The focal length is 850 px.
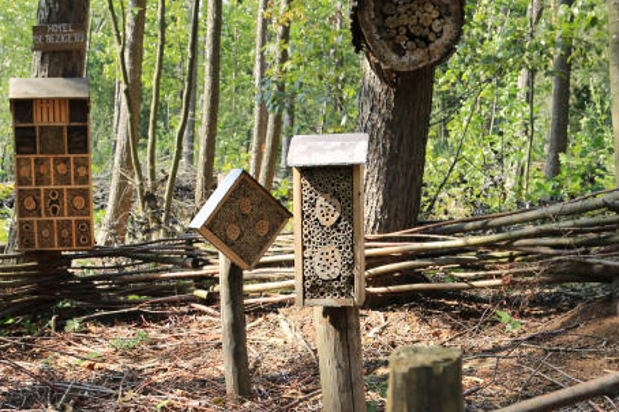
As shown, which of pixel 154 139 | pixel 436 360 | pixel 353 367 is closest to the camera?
pixel 436 360

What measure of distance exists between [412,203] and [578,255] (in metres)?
1.01

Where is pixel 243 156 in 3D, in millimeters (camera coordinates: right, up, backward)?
(-1334, 979, -17242)

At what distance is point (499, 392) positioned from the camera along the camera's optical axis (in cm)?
367

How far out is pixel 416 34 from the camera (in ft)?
15.4

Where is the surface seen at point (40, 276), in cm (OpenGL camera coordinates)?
(-163, -43, -509)

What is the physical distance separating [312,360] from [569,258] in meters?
1.47

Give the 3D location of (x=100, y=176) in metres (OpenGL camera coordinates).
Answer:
(-4.74, 0.65, -19.30)

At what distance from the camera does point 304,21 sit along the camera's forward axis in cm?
714

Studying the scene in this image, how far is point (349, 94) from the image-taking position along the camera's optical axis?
278 inches

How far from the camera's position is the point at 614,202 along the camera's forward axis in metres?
4.63

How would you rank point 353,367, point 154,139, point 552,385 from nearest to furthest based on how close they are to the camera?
point 353,367 < point 552,385 < point 154,139

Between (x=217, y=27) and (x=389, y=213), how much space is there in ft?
18.1

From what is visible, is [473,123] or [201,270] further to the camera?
[473,123]

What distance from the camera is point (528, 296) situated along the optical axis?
4823mm

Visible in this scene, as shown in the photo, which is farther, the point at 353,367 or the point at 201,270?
the point at 201,270

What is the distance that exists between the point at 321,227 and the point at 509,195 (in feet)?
20.9

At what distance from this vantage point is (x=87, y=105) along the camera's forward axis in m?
4.95

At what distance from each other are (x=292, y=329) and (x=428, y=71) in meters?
1.63

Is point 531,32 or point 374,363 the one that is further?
point 531,32

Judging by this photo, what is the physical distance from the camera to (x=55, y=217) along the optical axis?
4923mm

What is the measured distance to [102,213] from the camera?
13065mm

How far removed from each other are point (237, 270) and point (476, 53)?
14.1 feet
